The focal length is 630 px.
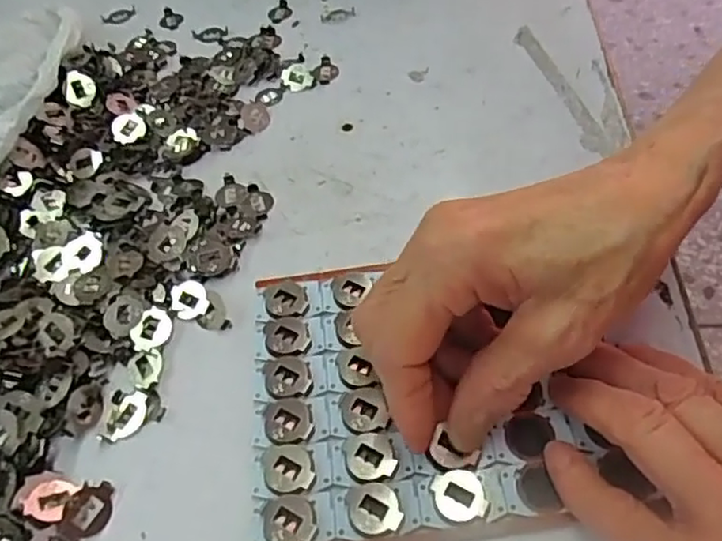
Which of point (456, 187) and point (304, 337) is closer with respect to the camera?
point (304, 337)

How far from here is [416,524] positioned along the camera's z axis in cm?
22.5

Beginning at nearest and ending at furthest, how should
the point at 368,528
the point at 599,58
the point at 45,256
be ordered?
the point at 368,528, the point at 45,256, the point at 599,58

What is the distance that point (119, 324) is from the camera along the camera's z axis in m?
0.279

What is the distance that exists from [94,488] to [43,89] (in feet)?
0.672

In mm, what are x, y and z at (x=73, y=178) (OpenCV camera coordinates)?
(-150, -50, 338)

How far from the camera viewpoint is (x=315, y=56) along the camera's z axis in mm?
380

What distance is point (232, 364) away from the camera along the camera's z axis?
269mm

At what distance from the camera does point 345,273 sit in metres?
0.284

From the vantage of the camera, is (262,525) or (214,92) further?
(214,92)

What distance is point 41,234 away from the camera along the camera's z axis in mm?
311

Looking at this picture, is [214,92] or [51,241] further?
[214,92]

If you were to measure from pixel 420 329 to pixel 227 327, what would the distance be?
0.108 meters

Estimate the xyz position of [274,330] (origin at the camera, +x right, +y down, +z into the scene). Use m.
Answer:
(-0.036, 0.024, 0.270)

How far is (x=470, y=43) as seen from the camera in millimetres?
375

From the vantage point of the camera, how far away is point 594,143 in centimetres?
31.8

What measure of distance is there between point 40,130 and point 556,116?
27.7cm

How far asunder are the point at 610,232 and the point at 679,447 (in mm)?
67

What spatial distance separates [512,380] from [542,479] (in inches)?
1.66

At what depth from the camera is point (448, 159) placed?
12.67 inches

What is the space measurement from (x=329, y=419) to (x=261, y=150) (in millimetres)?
157

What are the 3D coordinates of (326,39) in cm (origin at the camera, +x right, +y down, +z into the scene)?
(-2.1, -14.6, 38.8)

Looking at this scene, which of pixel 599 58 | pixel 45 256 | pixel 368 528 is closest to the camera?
pixel 368 528
